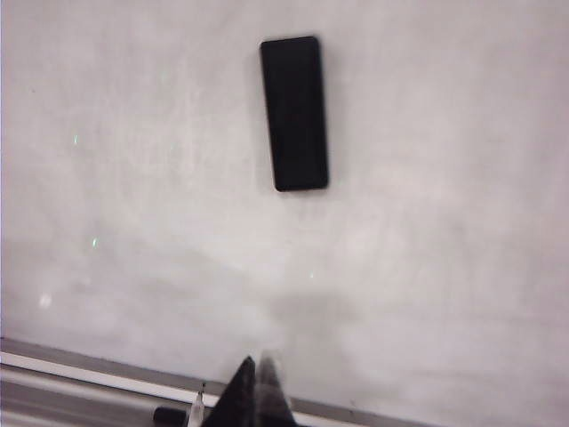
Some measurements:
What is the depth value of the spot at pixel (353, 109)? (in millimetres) 351
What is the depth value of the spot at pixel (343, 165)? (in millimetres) 368
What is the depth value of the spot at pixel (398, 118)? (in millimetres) 348
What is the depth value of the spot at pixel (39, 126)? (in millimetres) 407
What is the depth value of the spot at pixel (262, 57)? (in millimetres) 340
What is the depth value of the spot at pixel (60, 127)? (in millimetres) 404
